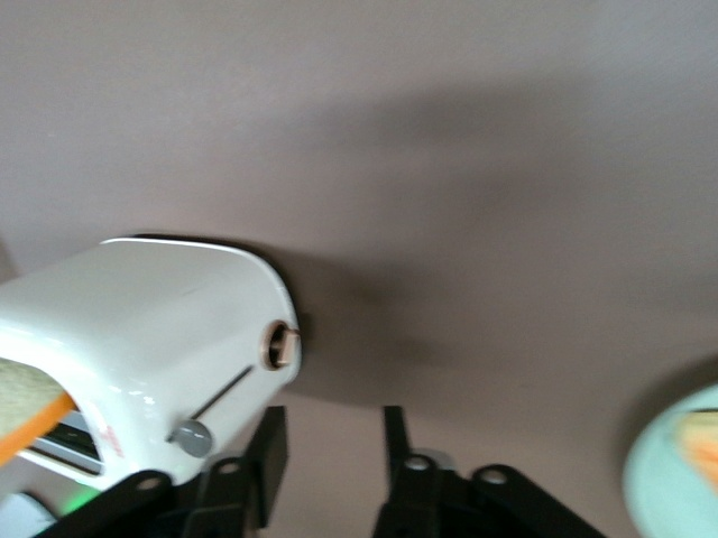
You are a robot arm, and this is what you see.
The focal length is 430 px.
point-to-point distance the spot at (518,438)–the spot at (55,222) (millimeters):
505
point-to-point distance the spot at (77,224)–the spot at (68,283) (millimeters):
173
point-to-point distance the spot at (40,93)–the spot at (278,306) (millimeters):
306
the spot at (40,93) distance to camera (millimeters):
394
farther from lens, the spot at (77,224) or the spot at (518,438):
spot at (77,224)
